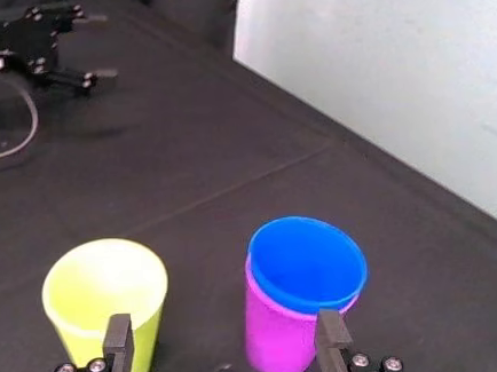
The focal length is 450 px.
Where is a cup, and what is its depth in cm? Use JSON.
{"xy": [105, 277], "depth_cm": 26.8}
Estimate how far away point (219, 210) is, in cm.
41.3
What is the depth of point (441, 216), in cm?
42.2
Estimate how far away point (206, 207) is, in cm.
41.5
